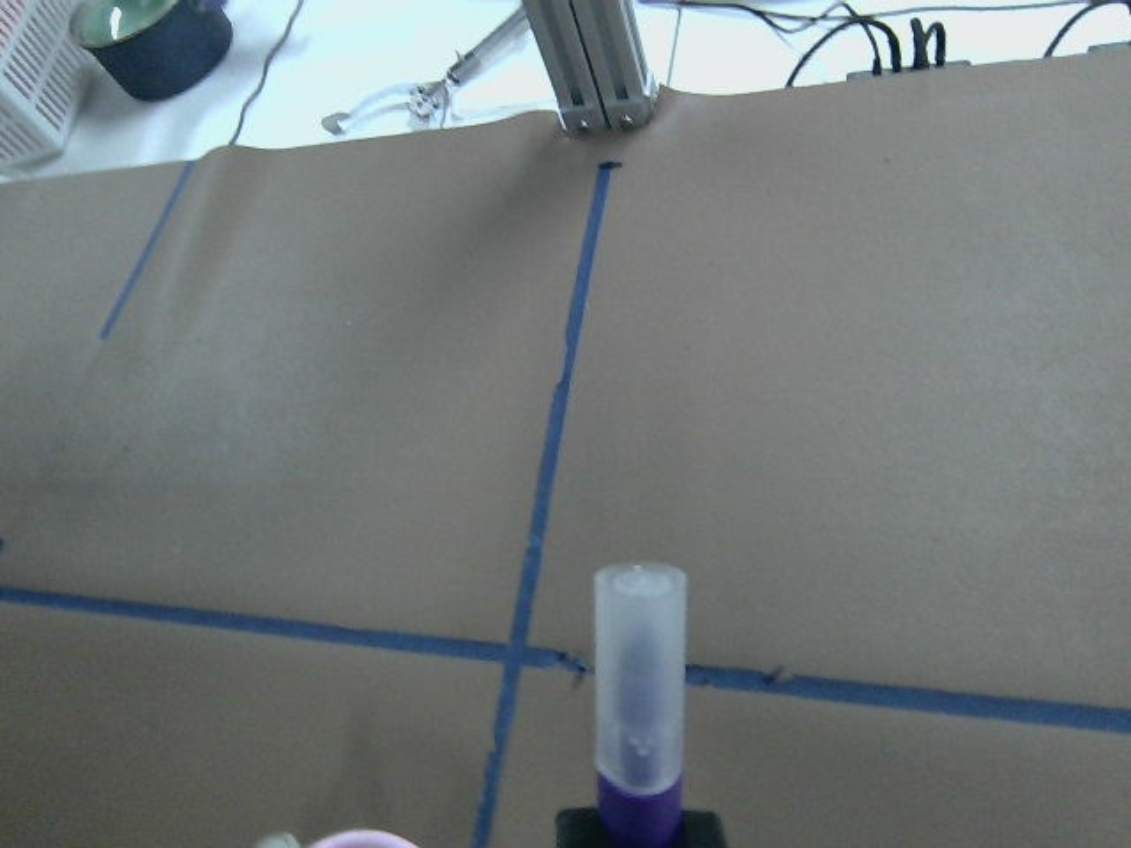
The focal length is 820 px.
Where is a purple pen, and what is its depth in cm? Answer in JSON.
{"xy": [640, 707], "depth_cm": 14.7}
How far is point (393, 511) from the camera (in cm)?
48.5
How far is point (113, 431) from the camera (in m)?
0.59
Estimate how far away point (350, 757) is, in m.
0.42
